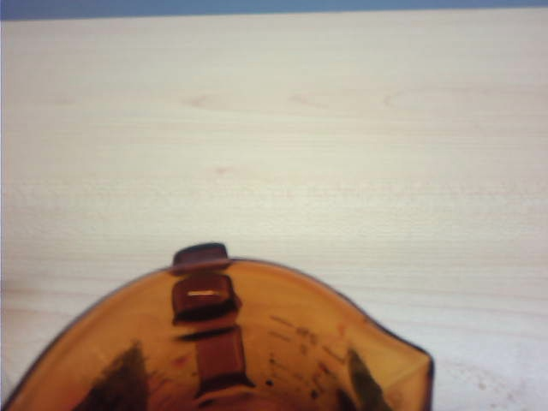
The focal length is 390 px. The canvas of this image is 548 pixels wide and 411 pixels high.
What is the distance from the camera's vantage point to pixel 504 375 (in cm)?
11.8

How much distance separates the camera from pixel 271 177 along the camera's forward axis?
19.7 cm

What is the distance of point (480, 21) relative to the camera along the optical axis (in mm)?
365

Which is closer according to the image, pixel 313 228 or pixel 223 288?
pixel 223 288

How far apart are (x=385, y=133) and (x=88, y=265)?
0.167 meters

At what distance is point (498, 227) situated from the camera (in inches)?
6.48

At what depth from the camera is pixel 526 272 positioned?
0.481 feet

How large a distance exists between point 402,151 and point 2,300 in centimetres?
19.3

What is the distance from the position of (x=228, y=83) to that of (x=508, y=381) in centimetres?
24.3

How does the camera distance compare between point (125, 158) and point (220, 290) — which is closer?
point (220, 290)

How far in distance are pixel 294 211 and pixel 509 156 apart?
4.69 inches

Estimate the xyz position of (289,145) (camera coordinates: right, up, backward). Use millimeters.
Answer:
(6, 33, -219)

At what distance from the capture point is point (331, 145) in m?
0.217

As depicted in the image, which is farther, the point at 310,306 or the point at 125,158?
the point at 125,158

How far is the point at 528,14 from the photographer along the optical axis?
37.7cm

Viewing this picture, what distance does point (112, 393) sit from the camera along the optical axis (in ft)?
0.258

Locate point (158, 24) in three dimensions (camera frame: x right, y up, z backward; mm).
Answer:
(-121, 182, -395)
